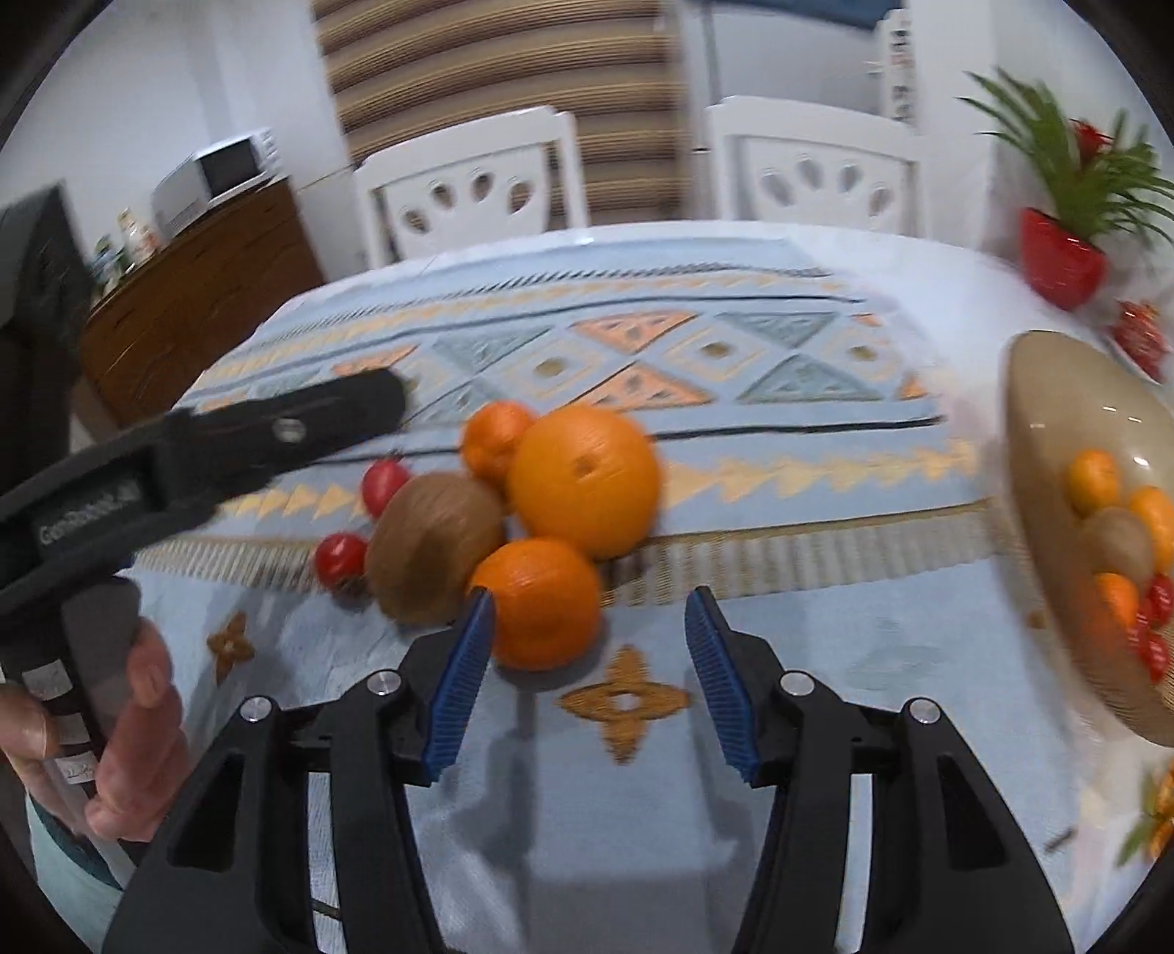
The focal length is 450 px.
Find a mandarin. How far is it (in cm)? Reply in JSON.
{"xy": [544, 602], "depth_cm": 13.3}
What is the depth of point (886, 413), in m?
0.207
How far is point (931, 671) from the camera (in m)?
0.121
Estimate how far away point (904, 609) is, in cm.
14.0
